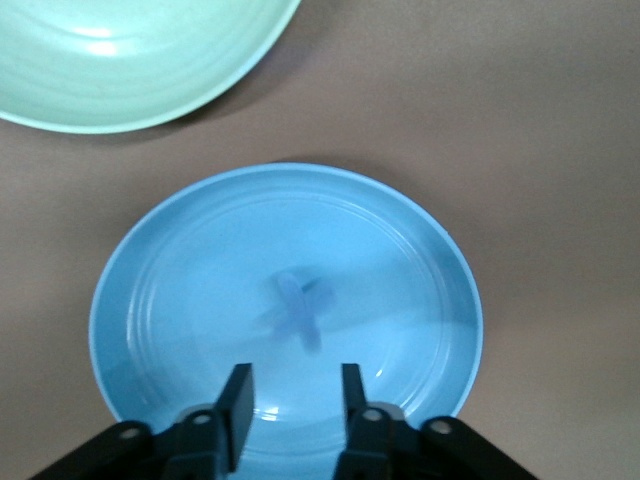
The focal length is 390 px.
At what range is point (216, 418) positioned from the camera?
0.116 meters

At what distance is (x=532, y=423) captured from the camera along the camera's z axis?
0.260 meters

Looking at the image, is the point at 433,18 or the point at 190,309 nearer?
the point at 433,18

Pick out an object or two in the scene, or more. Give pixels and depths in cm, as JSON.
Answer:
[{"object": "blue plate", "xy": [150, 300], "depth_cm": 20.5}, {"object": "blurred blue letter", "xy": [296, 315], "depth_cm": 21.5}]

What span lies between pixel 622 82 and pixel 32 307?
0.334m

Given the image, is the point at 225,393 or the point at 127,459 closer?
the point at 127,459

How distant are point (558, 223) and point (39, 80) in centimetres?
26.5

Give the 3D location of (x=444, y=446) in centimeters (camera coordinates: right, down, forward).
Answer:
(3.2, 5.3, 10.0)

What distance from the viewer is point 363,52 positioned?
18.2 cm

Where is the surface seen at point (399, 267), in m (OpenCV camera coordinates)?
(0.041, 0.014, 0.208)

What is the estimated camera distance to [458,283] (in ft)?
0.648

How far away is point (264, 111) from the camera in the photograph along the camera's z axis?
0.616 ft

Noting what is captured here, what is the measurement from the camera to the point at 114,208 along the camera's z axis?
199mm

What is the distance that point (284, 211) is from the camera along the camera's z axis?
195 mm

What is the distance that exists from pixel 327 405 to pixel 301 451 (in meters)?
0.036

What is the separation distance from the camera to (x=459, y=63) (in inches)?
7.29

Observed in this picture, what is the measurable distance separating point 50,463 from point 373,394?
0.215 metres

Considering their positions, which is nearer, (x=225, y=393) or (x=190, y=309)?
(x=225, y=393)
